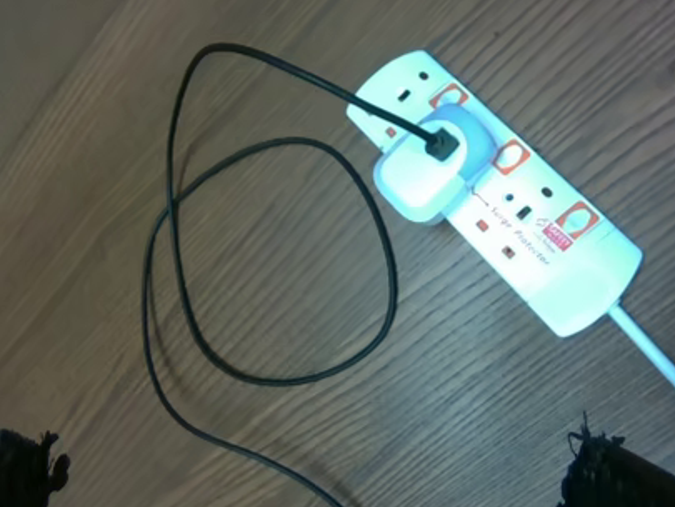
the socket at (500, 192) depth from viewpoint: 33.2cm
the surface at (292, 175) range from camera: 41.5cm
the white adapter block at (422, 179) depth estimate: 32.0cm
distance from the white adapter block at (422, 179) to the surface at (2, 132): 44.2cm
point-to-point distance the surface at (292, 175)–the socket at (500, 192): 15.9cm
larger camera distance the surface at (279, 237) or the surface at (102, 190): the surface at (102, 190)
the surface at (175, 329) z-depth: 44.8cm
